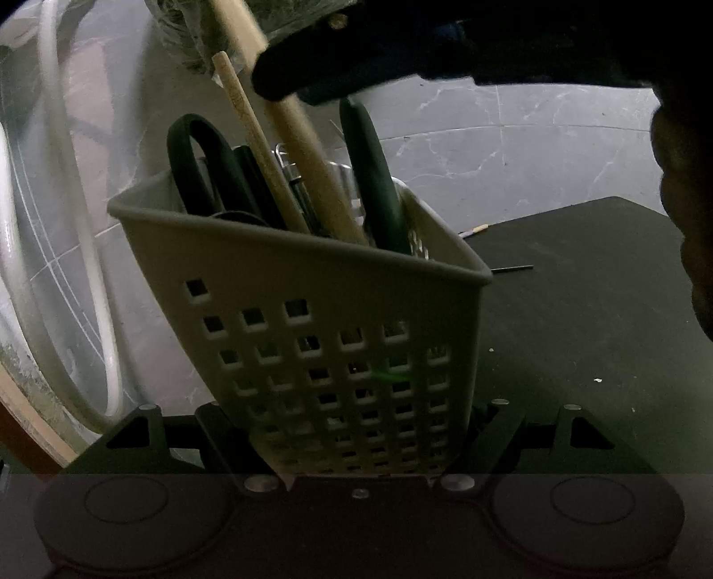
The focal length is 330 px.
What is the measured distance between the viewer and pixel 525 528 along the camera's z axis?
40 millimetres

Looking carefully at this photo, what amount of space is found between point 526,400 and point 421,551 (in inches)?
7.54

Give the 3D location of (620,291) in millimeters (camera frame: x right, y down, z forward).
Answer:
(272, -11, 265)

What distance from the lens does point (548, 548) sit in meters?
0.03

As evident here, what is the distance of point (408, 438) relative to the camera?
0.09 metres

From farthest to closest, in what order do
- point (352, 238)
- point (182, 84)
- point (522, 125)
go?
point (522, 125) > point (182, 84) > point (352, 238)

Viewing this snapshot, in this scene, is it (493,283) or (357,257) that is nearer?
(357,257)

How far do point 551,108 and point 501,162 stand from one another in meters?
0.14

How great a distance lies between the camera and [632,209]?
428mm

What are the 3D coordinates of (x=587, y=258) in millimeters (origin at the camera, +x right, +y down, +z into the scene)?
(275, -52, 327)

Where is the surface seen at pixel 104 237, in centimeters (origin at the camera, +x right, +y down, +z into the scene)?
(-30.2, -7.7, 30.0)

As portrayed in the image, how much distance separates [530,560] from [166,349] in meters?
0.47

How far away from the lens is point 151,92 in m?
0.24

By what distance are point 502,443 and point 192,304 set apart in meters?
0.08

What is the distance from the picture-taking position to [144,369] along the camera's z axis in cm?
40.0

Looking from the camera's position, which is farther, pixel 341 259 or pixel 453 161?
pixel 453 161

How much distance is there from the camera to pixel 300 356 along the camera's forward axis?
0.07m

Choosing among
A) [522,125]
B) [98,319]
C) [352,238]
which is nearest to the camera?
[352,238]

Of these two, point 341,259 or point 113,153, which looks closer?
point 341,259

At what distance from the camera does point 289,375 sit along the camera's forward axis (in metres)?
0.08

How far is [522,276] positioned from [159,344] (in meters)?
0.46

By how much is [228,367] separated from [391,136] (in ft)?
1.16

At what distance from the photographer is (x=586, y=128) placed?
41.1 centimetres
